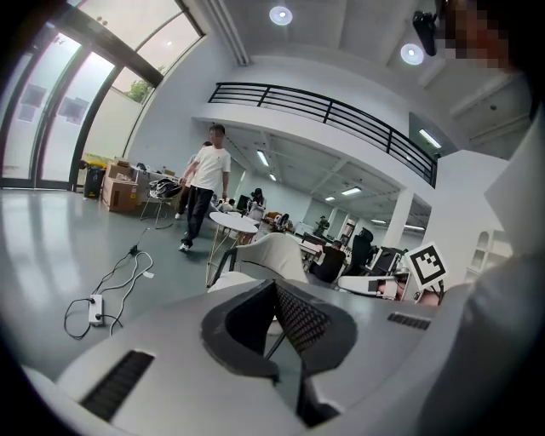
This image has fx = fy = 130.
Taking depth into account, what's the distance between the surface at [272, 111] and the surface at [224, 117]? Round it.
1.1 m
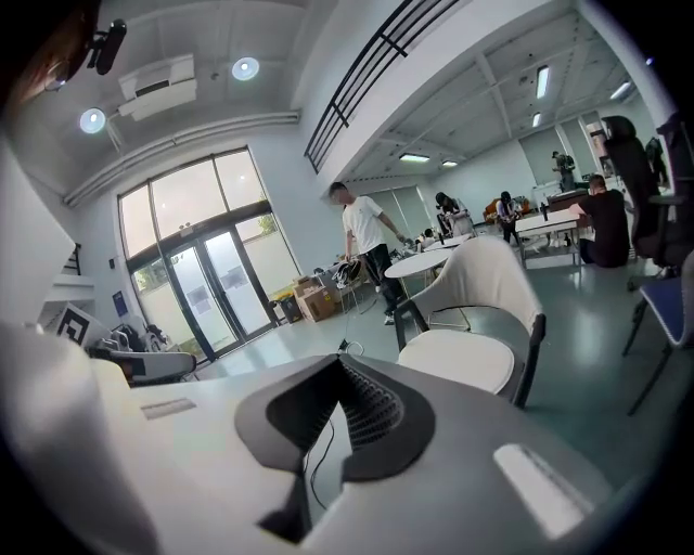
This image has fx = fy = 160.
Taking depth into account, what's the distance between the surface at [338, 275] and the surface at [373, 294]? Round it.
0.9 m
